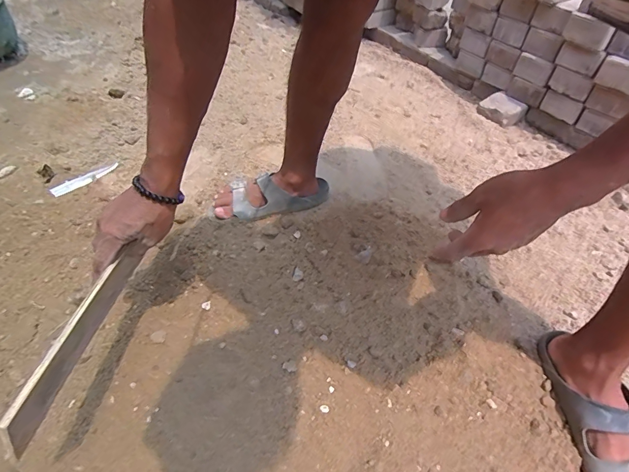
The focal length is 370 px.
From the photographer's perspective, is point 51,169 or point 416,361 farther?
point 51,169

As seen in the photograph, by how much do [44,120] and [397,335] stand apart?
3.375 feet

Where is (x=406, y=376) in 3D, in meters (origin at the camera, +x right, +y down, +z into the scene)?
(0.138, 0.211, 0.554)

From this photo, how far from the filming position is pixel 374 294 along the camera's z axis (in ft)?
2.114

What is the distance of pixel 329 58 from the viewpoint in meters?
0.549

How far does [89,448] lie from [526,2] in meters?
1.314

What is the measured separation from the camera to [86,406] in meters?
0.495

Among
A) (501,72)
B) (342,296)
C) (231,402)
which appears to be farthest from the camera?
(501,72)

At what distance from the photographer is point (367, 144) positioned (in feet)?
3.217

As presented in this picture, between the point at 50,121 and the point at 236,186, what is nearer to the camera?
the point at 236,186

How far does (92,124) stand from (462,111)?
104.0 centimetres

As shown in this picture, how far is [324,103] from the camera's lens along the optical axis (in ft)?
2.007

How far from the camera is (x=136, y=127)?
3.142 ft

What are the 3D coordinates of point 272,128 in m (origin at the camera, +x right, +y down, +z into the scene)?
(-0.116, -0.292, 1.003)

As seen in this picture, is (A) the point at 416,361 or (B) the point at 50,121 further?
(B) the point at 50,121

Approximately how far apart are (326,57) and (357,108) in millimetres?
564

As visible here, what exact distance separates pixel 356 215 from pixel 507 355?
0.374 metres

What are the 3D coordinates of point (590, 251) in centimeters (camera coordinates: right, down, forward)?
(56.7, 3.2, 75.5)

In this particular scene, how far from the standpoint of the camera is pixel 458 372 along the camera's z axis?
56.0 centimetres

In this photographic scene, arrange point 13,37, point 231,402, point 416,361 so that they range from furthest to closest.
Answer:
point 13,37, point 416,361, point 231,402

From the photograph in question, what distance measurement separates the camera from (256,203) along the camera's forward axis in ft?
2.498

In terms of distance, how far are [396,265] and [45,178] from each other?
0.763 m

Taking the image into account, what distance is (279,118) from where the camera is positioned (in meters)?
1.046
